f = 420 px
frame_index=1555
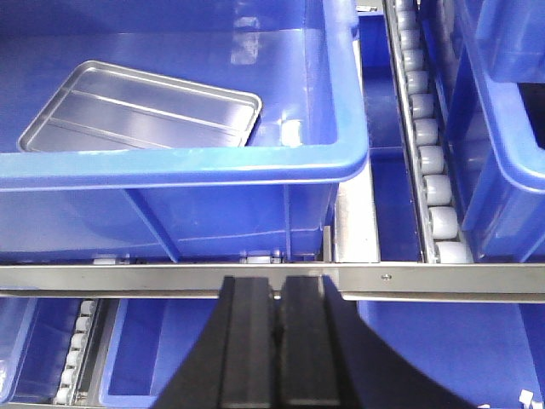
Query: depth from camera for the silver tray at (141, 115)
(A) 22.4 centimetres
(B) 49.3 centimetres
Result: (B)
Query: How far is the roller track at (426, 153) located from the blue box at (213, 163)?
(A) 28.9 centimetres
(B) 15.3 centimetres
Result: (A)
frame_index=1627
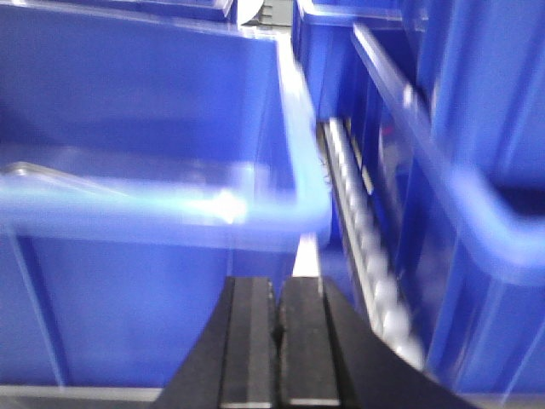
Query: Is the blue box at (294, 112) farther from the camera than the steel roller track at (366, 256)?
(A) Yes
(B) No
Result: (B)
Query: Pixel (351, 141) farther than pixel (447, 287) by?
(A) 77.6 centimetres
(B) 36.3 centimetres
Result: (B)
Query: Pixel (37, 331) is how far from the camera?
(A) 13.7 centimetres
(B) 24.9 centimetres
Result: (B)
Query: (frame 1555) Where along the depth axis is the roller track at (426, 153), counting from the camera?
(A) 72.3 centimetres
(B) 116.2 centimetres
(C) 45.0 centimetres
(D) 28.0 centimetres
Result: (C)
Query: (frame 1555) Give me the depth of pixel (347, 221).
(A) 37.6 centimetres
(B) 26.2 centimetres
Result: (A)
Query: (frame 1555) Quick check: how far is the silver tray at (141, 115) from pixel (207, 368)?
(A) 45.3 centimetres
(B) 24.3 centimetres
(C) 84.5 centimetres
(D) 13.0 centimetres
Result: (A)
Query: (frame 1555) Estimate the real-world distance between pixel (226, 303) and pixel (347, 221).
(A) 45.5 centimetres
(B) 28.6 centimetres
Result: (B)
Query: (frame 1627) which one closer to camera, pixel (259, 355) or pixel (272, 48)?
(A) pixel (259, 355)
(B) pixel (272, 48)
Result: (A)
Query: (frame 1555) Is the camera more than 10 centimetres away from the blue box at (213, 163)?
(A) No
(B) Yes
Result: (B)
